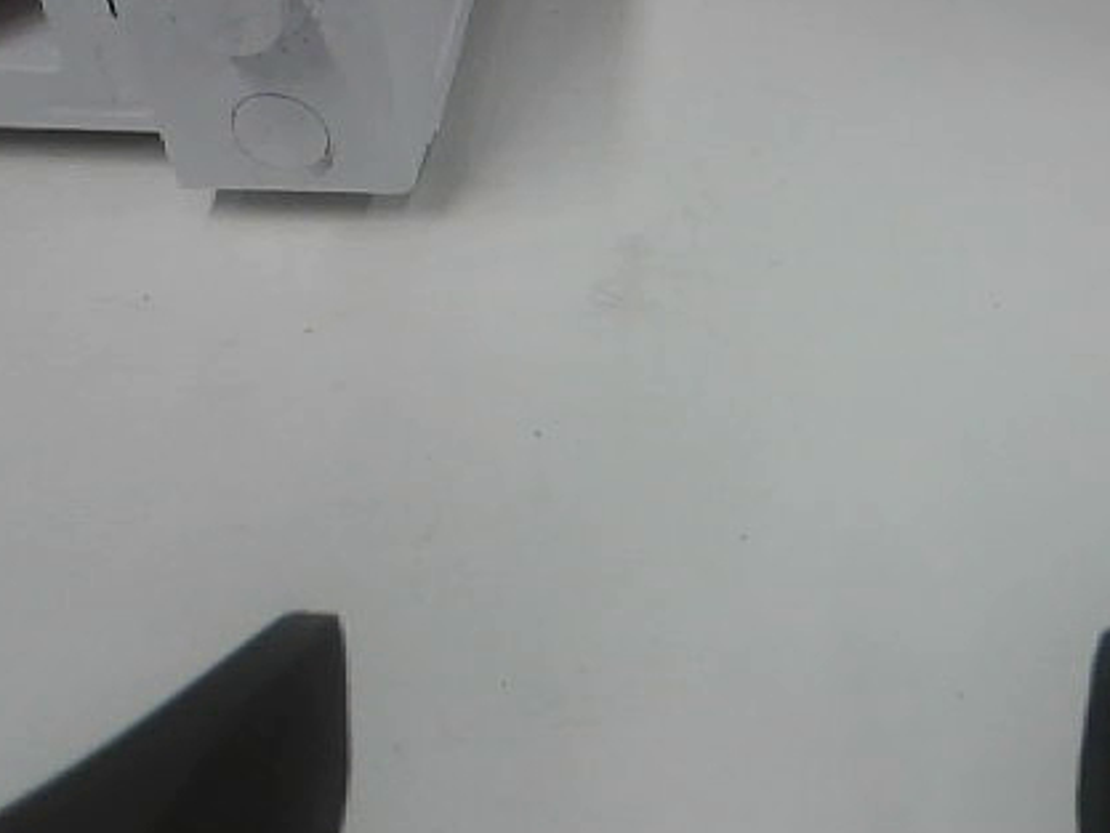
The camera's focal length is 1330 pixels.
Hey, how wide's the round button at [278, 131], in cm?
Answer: Approximately 3.6 centimeters.
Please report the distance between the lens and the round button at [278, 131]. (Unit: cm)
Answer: Approximately 50.5 centimeters.
